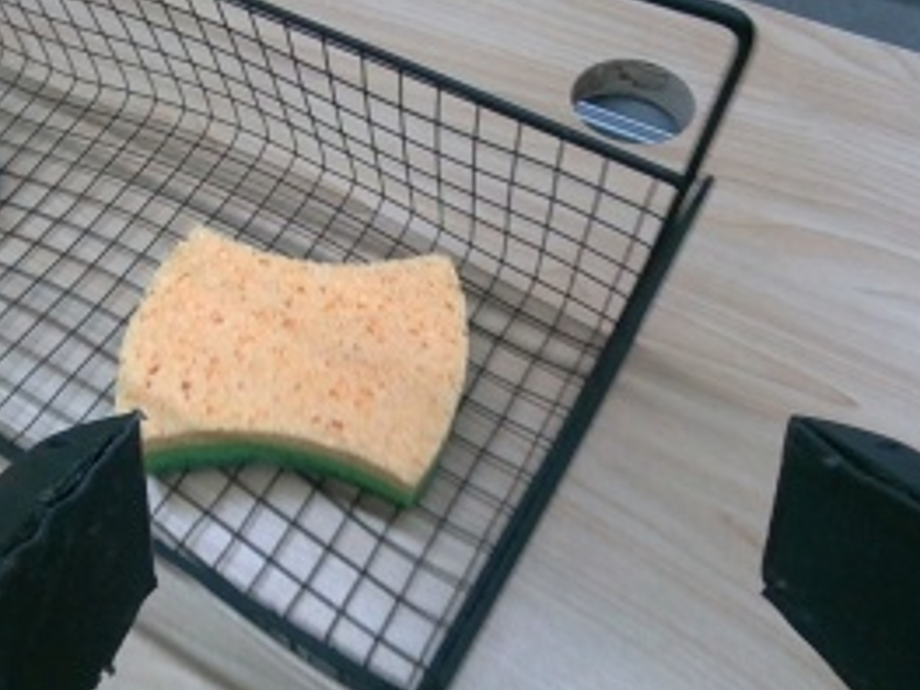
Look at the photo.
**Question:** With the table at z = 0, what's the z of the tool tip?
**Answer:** I'd estimate 114 millimeters.

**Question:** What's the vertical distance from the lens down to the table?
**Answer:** The camera is at 217 millimeters.

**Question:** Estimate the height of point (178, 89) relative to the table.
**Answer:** It's 0 millimeters up.

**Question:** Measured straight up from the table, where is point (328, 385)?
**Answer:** It's 31 millimeters up.

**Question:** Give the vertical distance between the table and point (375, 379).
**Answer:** It's 30 millimeters up.

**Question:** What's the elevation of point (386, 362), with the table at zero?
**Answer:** It's 31 millimeters up.

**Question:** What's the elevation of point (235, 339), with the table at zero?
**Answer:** It's 31 millimeters up.

